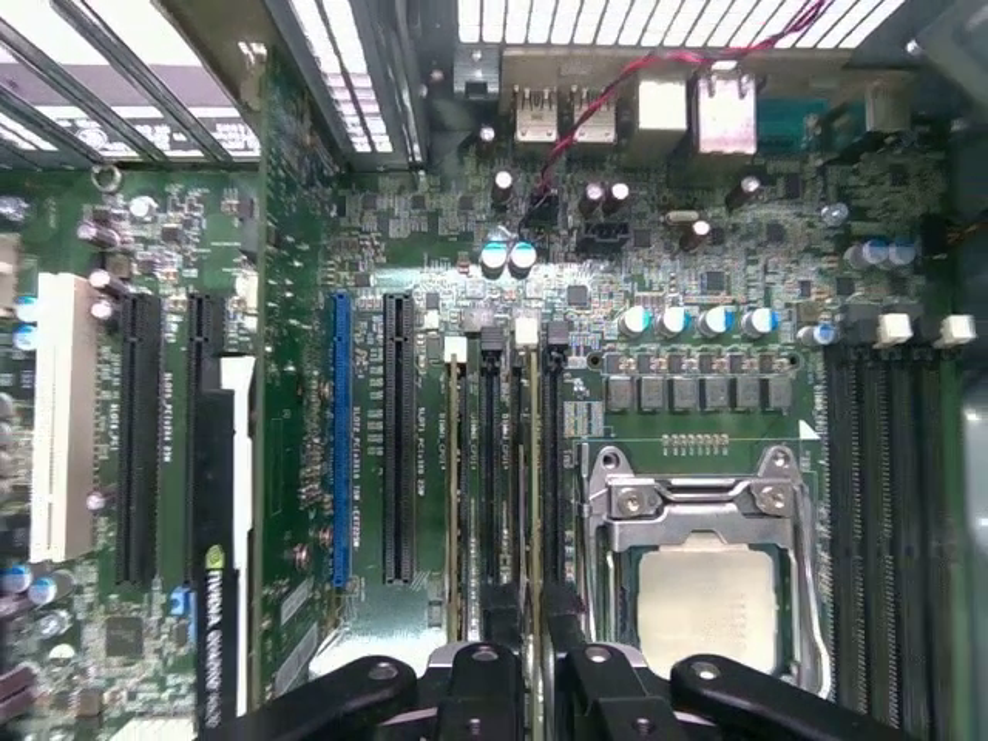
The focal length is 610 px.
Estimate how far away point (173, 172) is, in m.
0.199
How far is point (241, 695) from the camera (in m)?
0.124
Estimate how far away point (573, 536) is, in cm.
19.6
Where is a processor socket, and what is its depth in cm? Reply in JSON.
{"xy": [709, 593], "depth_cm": 18.9}
